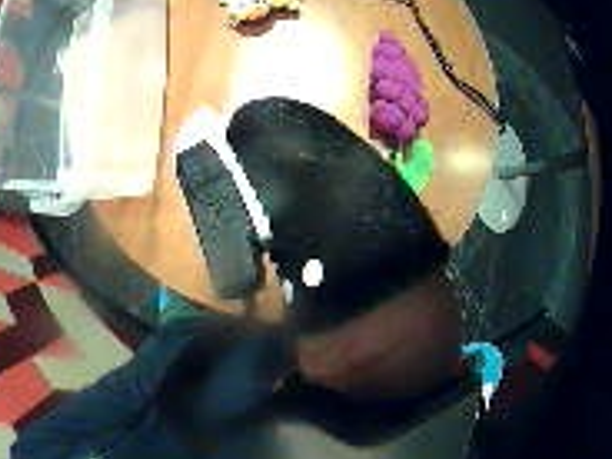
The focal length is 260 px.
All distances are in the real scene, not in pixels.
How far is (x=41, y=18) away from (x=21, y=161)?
0.997 feet

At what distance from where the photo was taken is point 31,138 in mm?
249

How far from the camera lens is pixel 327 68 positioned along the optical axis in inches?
13.10

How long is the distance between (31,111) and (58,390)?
1203mm

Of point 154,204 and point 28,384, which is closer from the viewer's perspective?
point 154,204

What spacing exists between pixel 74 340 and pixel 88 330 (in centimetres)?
13.2

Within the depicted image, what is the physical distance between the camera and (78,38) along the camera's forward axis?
0.281 meters

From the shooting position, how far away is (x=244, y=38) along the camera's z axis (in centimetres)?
31.6

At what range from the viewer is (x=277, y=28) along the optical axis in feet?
1.046

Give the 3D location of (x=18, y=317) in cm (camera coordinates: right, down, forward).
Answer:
(-138.0, 58.1, 74.8)

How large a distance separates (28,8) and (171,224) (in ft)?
1.665

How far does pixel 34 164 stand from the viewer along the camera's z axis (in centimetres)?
26.4

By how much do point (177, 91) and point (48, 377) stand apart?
1336 mm

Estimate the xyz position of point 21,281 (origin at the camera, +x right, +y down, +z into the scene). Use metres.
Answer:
(-1.618, 0.426, 0.905)

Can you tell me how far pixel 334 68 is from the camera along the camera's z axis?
0.333 m

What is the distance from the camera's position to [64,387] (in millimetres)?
721

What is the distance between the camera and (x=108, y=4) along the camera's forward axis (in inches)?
5.65

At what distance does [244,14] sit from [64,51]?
0.386 metres

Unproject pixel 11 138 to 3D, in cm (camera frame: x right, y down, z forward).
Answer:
(-45.9, -14.6, 20.9)
